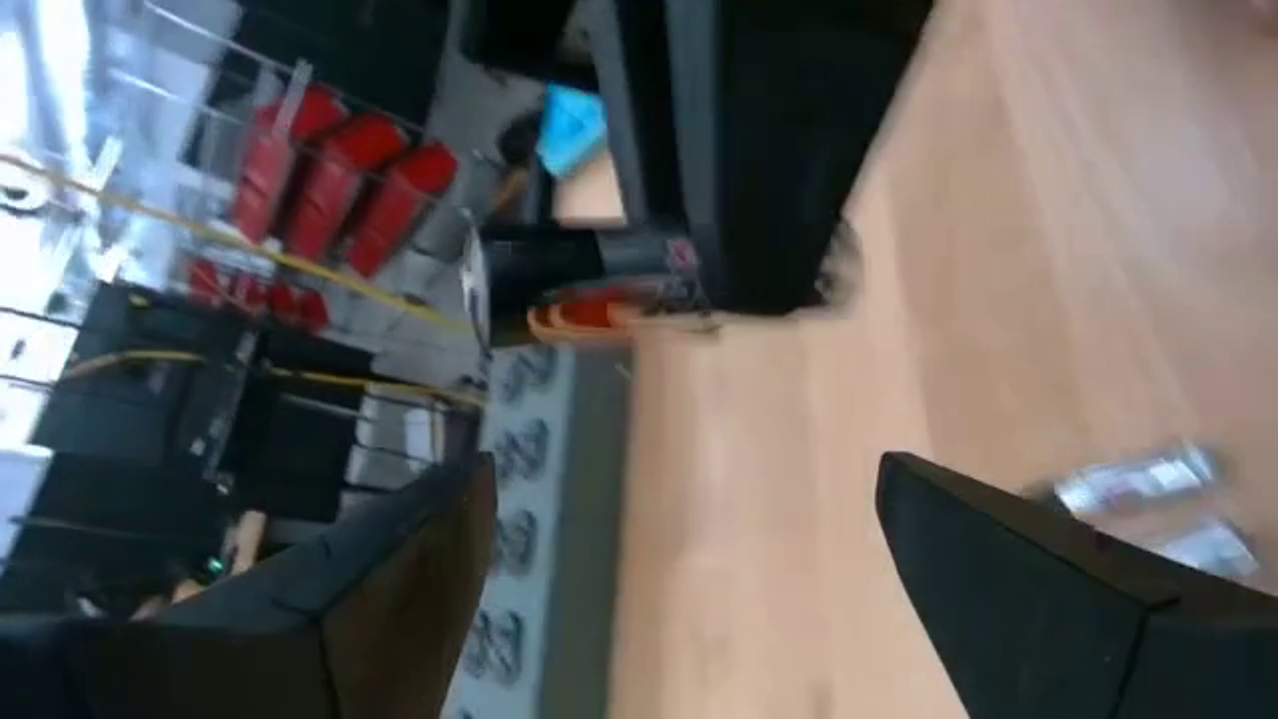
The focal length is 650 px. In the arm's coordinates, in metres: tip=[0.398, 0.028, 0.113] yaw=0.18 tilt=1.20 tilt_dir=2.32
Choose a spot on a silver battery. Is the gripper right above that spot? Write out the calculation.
Silver battery: at (1107, 488)
Spot straight below the gripper: (1051, 579)
Offset right in the image ≈ 0.022 m
Offset up in the image ≈ 0.016 m
Image right, in the arm's axes = (cos(yaw), sin(yaw)) = (cos(0.18), sin(0.18)) = (0.984, 0.179)
Image up, in the arm's axes = (-sin(yaw), cos(yaw)) = (-0.179, 0.984)
Move = offset right × image right + offset up × image up = 0.022 × (0.984, 0.179) + 0.016 × (-0.179, 0.984) = (0.019, 0.020) m
New position = tip + move = (0.398, 0.028) + (0.019, 0.020) = (0.417, 0.048) m
Length of the move = √(0.019² + 0.020²) = 0.028 m
Lined up (within 0.02 m)? 0.028 ≥ 0.02, so no
